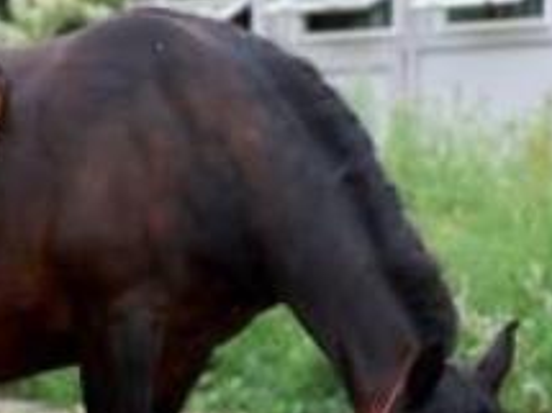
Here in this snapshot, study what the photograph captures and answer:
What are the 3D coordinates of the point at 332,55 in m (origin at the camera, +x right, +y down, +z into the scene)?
(0.42, -1.14, 22.14)

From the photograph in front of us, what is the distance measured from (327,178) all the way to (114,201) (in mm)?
545

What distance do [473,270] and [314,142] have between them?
5.96 m

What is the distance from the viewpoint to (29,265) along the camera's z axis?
7.19m

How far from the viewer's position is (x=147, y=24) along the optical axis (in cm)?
737

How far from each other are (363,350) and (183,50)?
3.52 feet

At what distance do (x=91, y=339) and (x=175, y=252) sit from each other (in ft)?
1.01

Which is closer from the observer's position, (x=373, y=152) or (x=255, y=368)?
(x=373, y=152)

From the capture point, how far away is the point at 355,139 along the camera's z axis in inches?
275

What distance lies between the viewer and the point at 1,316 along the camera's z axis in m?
7.24

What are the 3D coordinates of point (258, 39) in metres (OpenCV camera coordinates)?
(-0.05, -0.42, 7.37)

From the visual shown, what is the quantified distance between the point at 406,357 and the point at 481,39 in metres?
15.0

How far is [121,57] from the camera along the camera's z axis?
24.1 ft

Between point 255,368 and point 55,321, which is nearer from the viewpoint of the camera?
point 55,321

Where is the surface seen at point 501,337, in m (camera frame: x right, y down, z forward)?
(0.48, 0.28, 6.30)

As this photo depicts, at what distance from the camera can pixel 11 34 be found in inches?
897

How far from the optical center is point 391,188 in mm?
6926

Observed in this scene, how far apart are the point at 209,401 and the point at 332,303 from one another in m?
6.13

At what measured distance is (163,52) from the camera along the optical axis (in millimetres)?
7293

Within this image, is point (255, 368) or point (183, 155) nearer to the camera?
point (183, 155)

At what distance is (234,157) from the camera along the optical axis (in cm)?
704
